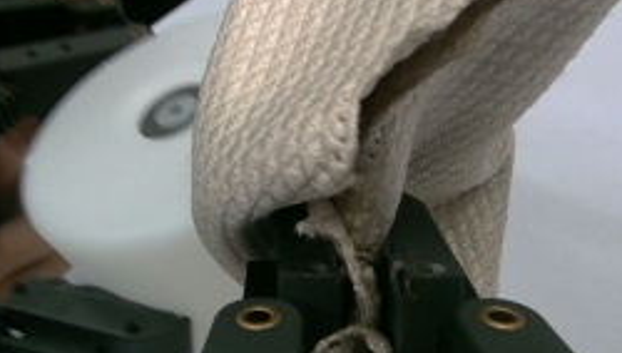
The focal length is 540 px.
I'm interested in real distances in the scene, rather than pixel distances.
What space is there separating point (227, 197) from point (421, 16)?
0.126 ft

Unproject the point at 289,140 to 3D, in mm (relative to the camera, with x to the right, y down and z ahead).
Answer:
(-3, -5, 75)

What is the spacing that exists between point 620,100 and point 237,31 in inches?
8.69

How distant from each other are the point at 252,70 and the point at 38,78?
10.5 centimetres

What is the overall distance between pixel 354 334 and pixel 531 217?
0.163 metres

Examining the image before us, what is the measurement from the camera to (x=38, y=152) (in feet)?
0.431

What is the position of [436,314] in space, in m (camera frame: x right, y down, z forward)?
(0.017, 0.019, 0.074)

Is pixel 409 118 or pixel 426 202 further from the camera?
pixel 426 202

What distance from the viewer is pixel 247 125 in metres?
0.083

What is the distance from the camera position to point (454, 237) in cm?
12.2

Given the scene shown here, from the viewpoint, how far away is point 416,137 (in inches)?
3.65

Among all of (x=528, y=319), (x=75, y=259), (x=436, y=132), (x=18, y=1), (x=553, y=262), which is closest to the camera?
(x=528, y=319)

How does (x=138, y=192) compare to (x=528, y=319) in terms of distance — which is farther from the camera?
(x=138, y=192)

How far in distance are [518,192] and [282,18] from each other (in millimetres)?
175

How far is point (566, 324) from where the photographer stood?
7.30 inches

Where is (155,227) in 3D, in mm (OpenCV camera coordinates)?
(-31, 10, 107)

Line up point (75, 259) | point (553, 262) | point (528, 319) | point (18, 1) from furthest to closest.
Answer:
point (553, 262) > point (18, 1) > point (75, 259) > point (528, 319)

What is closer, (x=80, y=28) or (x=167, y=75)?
(x=167, y=75)

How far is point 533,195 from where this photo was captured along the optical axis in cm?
22.6

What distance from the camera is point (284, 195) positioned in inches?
3.08

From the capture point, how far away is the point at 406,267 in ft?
0.248

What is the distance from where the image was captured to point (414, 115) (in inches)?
3.16

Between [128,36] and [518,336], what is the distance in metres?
0.152
